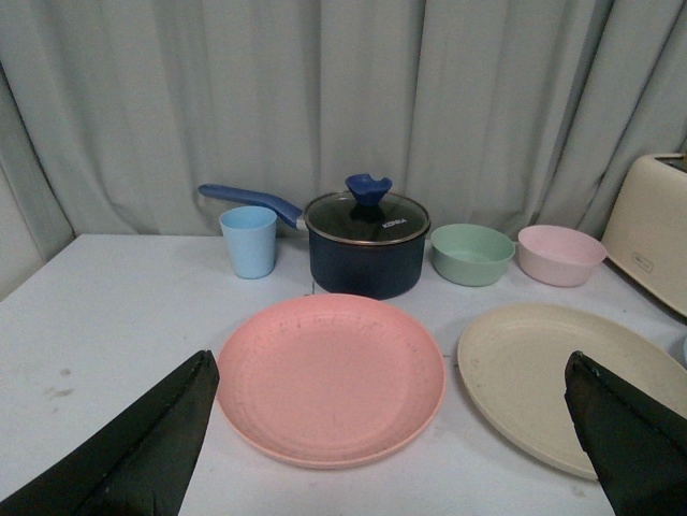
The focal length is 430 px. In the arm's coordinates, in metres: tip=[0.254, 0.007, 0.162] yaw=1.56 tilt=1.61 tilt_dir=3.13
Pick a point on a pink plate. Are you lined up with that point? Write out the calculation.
Pink plate: at (333, 381)
Where the gripper would land if lowered straight down: below the picture
Error right in the picture ~ -0.010 m
Error up in the picture ~ 0.259 m
Picture right, in the arm's axes = (cos(yaw), sin(yaw)) = (cos(1.56), sin(1.56)) = (0.011, 1.000)
Picture up, in the arm's axes = (-sin(yaw), cos(yaw)) = (-1.000, 0.011)
Move = error right * picture right + error up * picture up = -0.010 * (0.011, 1.000) + 0.259 * (-1.000, 0.011) = (-0.259, -0.007) m
New position = tip + move = (0.254, 0.007) + (-0.259, -0.007) = (-0.005, 0.000) m
Length of the move = sqrt((-0.259)**2 + (-0.007)**2) = 0.259 m
Lined up (within 0.02 m)? 0.259 >= 0.02, so no
